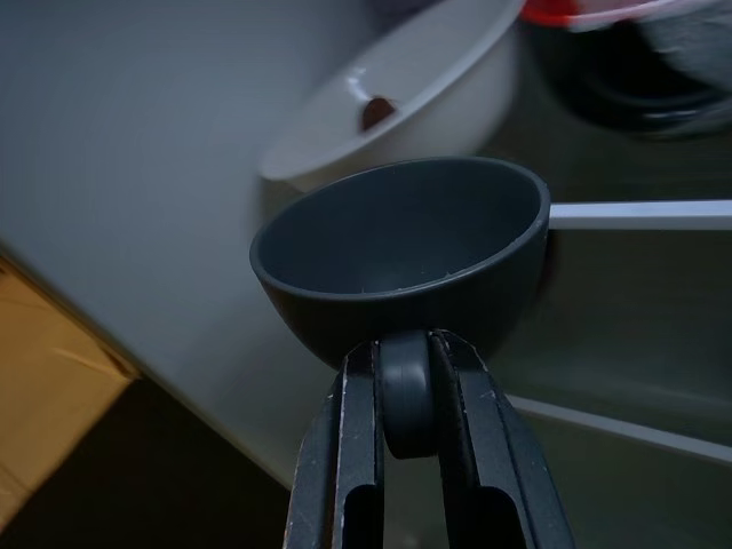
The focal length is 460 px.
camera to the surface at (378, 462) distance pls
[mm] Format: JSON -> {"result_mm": 68}
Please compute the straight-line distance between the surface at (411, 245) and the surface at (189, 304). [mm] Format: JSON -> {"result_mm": 136}
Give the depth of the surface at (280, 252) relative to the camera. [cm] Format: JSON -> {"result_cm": 16.5}
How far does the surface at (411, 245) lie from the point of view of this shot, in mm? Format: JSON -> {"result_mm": 189}
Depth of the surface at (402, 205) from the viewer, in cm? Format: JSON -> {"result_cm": 18.7}
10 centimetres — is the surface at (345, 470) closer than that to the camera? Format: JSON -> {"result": true}
